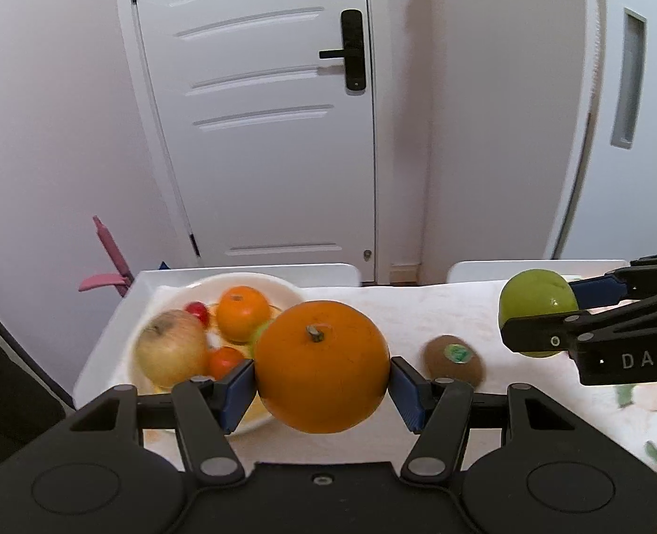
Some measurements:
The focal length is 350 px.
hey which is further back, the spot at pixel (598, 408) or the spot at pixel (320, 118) the spot at pixel (320, 118)
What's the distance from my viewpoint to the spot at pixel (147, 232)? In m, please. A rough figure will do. 1.17 m
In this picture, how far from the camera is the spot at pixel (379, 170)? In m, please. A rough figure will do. 1.22 m
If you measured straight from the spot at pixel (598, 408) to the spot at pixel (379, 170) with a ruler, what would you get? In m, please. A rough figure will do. 1.09 m
